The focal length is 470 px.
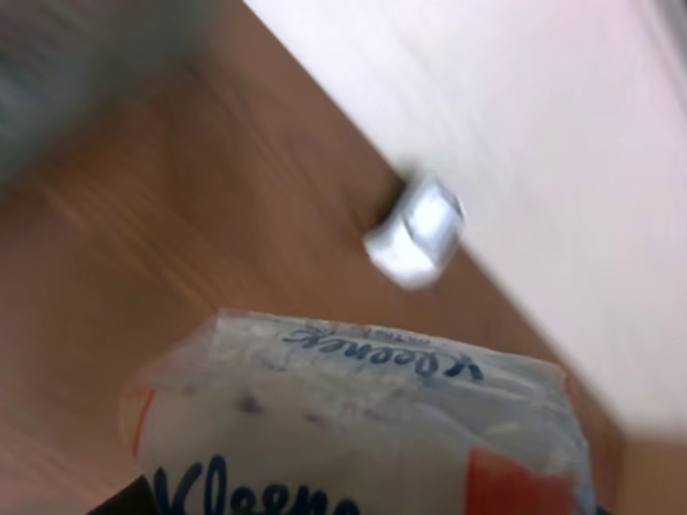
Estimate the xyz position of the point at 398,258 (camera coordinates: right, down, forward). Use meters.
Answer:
(0.072, 0.001, 0.609)

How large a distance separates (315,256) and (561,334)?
1.737 feet

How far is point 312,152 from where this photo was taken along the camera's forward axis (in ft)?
2.014

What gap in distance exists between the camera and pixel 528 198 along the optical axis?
24.91 inches

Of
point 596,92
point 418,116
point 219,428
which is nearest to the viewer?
point 219,428

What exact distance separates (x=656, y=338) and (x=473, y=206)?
0.387 m

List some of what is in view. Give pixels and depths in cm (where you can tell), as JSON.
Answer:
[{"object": "soft tissue pack", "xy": [359, 415]}, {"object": "white scanner", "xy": [415, 228], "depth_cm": 62.1}, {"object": "pale wall", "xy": [574, 170], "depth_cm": 57.2}, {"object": "wooden table", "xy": [102, 286], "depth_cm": 42.5}]

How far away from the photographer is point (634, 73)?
1.501 ft

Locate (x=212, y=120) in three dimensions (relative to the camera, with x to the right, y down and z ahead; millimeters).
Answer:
(-149, -156, 530)

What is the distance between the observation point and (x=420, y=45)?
1.727ft

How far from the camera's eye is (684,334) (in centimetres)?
71.9

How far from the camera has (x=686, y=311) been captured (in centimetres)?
68.0

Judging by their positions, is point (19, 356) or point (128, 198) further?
point (128, 198)

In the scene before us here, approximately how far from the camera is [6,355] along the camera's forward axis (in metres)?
0.370

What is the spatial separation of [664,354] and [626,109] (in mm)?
495

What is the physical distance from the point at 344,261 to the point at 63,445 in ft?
1.182

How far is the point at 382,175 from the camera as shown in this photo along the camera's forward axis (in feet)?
2.262

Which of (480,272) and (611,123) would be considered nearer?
(611,123)
